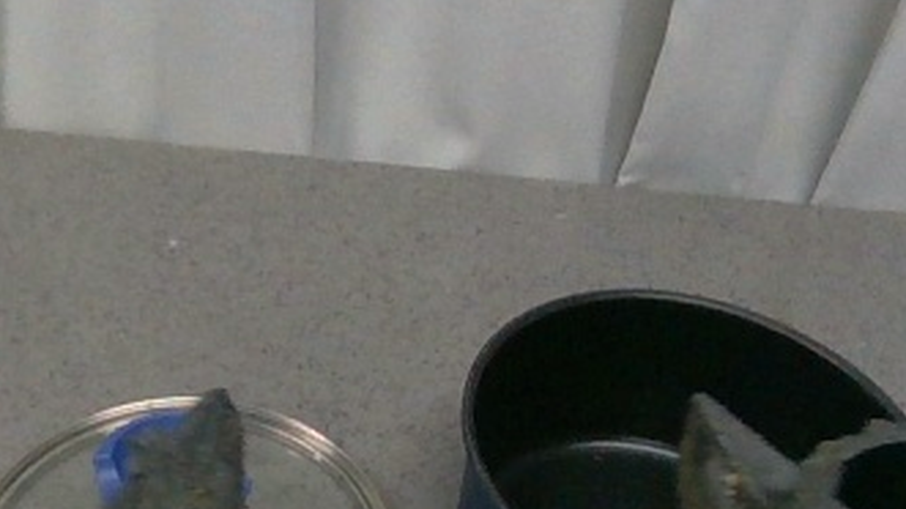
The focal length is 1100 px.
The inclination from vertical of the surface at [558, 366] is 3°.
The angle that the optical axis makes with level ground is 34°.
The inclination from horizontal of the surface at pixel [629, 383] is 89°.
